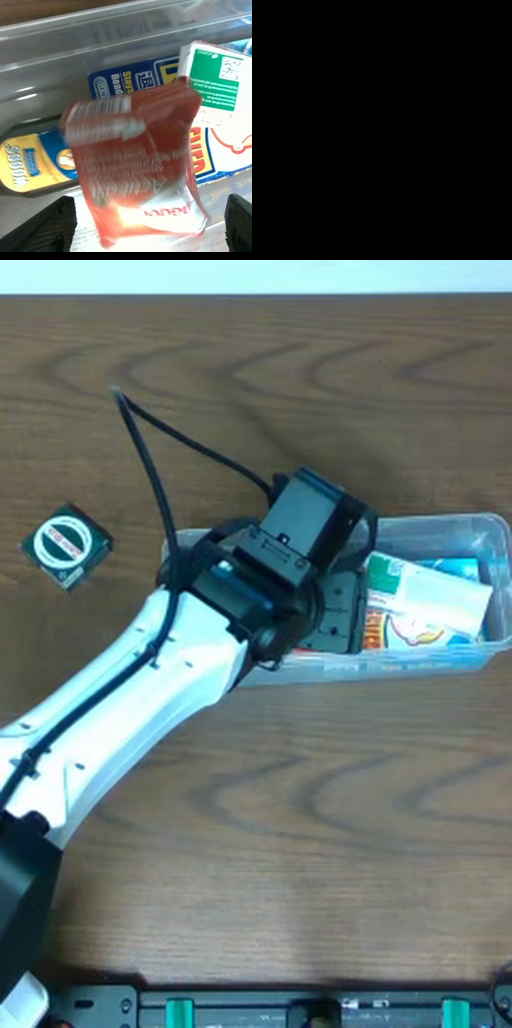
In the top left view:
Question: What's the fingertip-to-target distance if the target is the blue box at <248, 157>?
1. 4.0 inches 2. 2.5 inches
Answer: 1

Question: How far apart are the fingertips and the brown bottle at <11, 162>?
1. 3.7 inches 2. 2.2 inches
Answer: 1

